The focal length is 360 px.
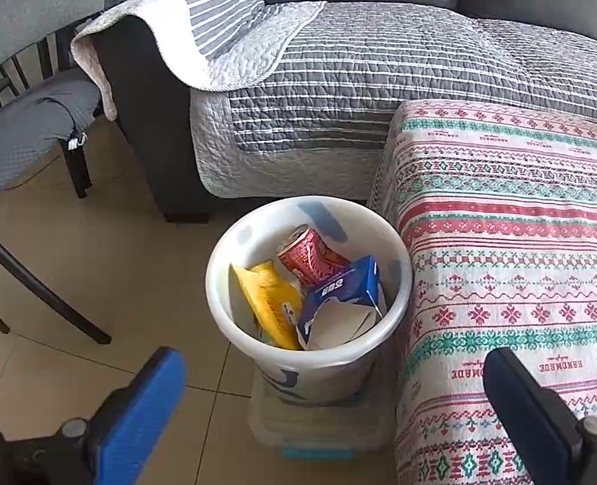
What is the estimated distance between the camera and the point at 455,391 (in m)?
0.21

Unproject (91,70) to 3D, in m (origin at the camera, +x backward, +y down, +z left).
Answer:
(-0.523, -0.315, 0.389)

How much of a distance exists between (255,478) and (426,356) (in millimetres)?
376

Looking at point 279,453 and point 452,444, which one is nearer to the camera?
point 452,444

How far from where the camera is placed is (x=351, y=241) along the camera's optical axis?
39.7cm

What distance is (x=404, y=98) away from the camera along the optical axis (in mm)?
500

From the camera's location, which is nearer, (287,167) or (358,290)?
(358,290)

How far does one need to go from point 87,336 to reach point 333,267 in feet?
1.94

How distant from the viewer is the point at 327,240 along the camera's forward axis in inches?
16.18

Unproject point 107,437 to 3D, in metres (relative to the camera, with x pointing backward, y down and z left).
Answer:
(-0.064, 0.043, 0.045)

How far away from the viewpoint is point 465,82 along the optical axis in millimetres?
465

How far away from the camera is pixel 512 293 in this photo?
253 mm

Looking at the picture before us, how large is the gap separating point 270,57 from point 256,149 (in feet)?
0.53

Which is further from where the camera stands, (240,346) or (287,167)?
(287,167)

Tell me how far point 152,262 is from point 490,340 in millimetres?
729

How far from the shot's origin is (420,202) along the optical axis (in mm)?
343

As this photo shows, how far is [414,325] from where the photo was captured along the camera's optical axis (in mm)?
272
